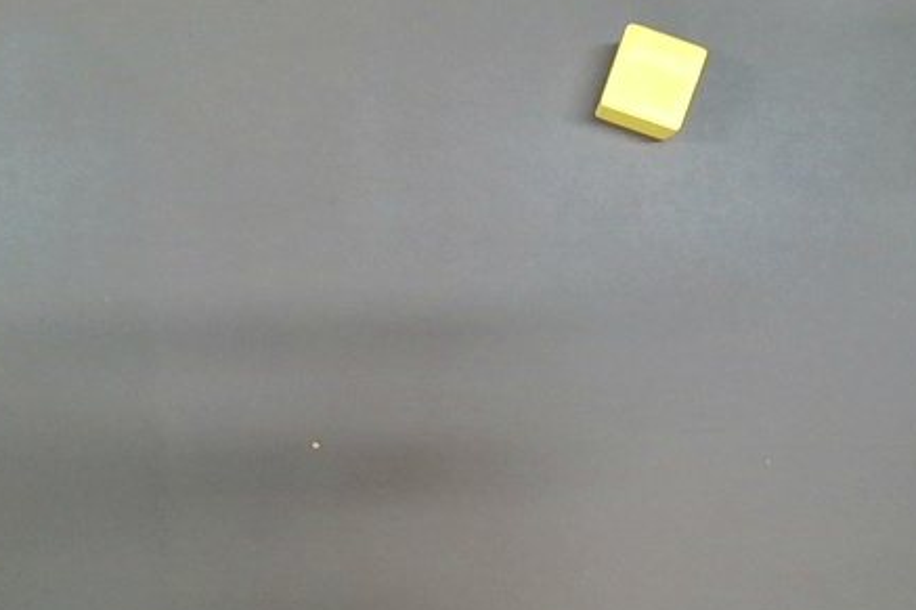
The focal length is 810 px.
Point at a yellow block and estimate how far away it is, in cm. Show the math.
Location: (659, 66)
Endpoints: (634, 131), (668, 36)
Apparent size = √((668 − 634)² + (131 − 36)²) = 101 px
Real size ≈ 5.7 cm
Distance from the camera = focal length × real size / apparent size = 810 × 5.7 / 101 = 45.7 cm
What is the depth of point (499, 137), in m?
0.53
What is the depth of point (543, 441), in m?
0.56
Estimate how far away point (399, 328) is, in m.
0.55
